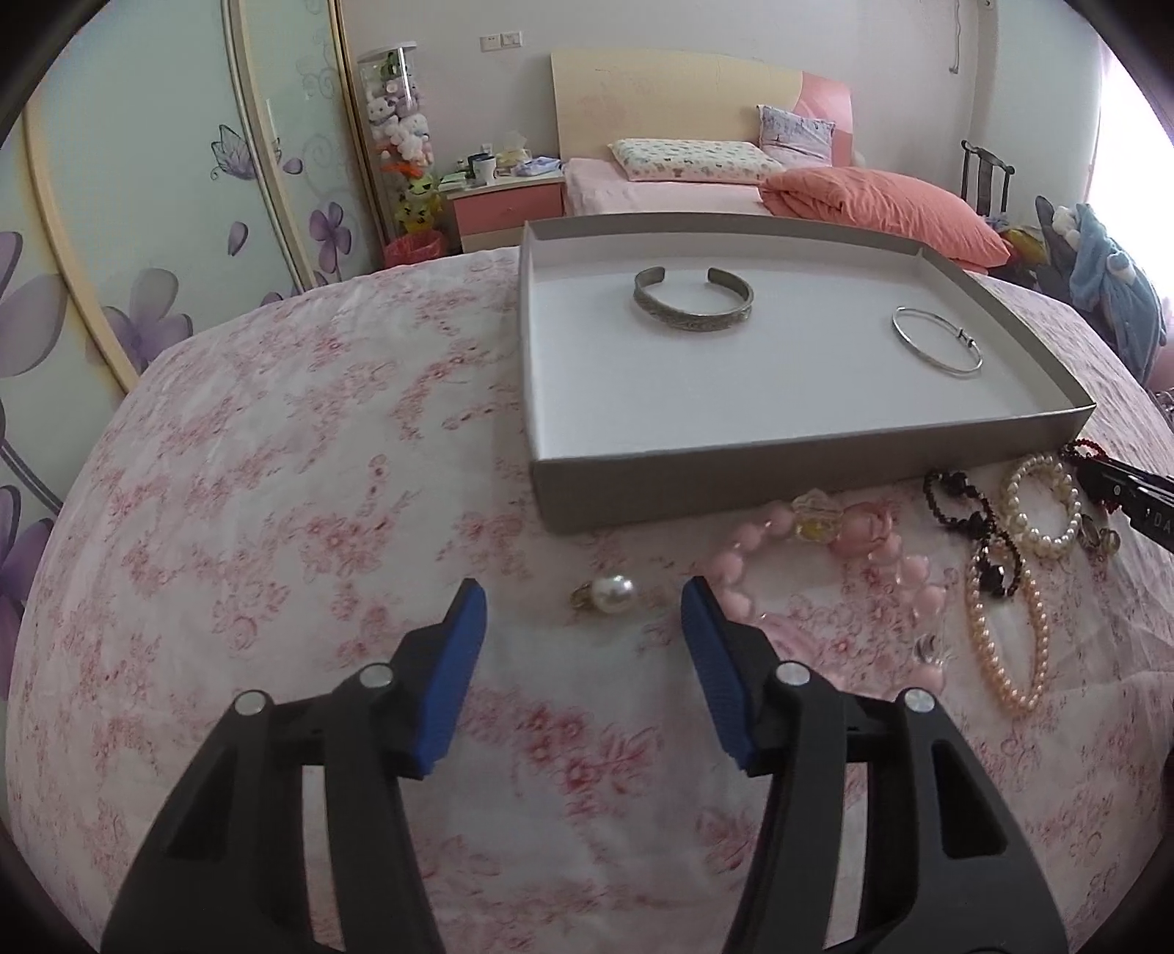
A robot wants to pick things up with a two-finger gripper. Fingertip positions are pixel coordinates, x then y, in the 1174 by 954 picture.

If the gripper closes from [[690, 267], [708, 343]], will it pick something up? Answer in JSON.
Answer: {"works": true}

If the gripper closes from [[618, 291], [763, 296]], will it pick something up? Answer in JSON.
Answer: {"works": true}

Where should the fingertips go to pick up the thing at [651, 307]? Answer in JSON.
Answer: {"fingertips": [[616, 291], [771, 311]]}

